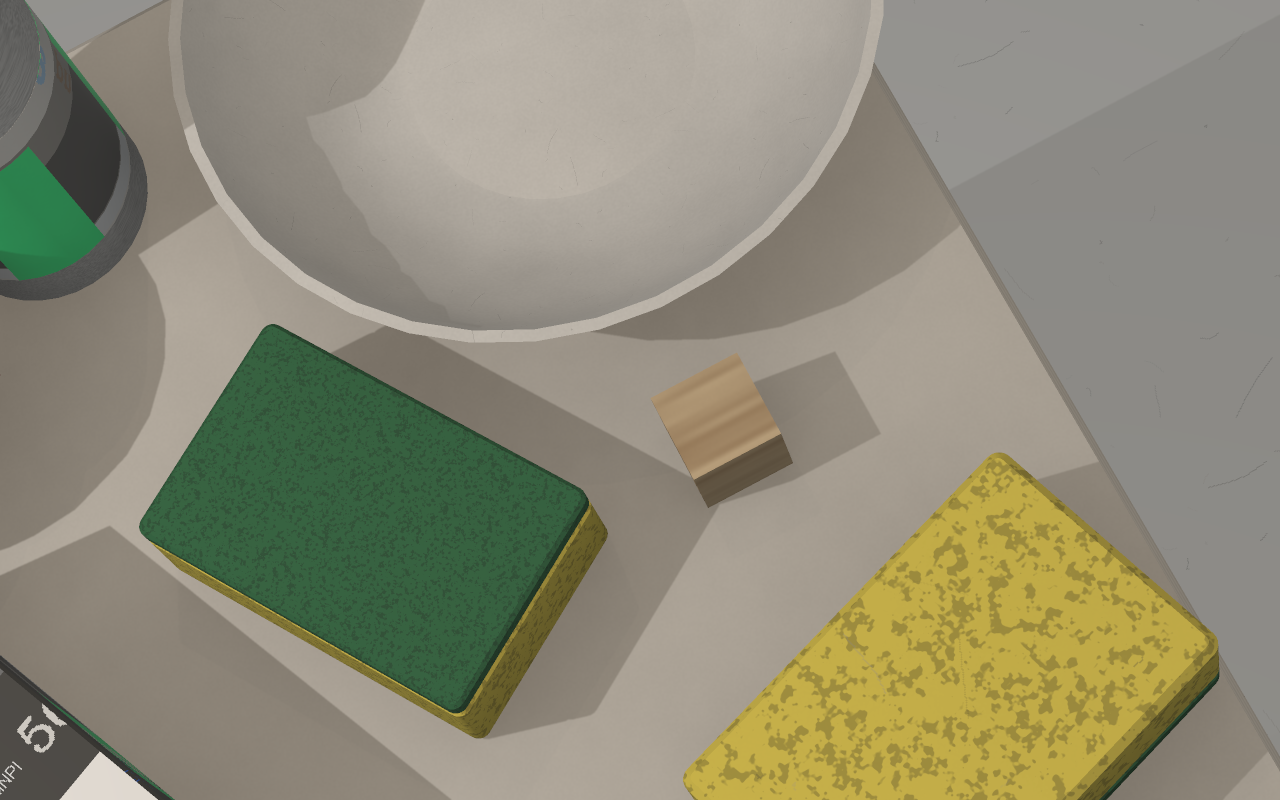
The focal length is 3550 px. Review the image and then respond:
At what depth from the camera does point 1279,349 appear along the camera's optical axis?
154.0 centimetres

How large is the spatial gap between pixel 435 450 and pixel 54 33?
0.91 m

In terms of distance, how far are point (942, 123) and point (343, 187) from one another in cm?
75.9

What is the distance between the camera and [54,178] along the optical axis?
0.84m

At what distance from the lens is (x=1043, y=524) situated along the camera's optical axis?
79.8cm

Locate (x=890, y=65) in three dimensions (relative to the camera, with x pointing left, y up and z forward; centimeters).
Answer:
(-11.4, 15.2, 161.2)

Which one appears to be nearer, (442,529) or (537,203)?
(442,529)

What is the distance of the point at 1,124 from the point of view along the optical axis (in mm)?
807

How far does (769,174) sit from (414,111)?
97 millimetres

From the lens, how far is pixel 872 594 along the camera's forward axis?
2.624 ft

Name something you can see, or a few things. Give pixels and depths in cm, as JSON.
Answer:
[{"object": "sponge", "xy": [376, 529], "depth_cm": 82.2}]

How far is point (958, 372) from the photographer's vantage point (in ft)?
2.77

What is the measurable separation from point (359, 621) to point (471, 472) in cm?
4.3

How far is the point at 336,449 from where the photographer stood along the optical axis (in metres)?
0.83

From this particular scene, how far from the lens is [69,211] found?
85.6cm

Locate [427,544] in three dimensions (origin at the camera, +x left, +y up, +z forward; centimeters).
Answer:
(4.9, -3.3, 81.9)

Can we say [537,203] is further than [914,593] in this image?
Yes
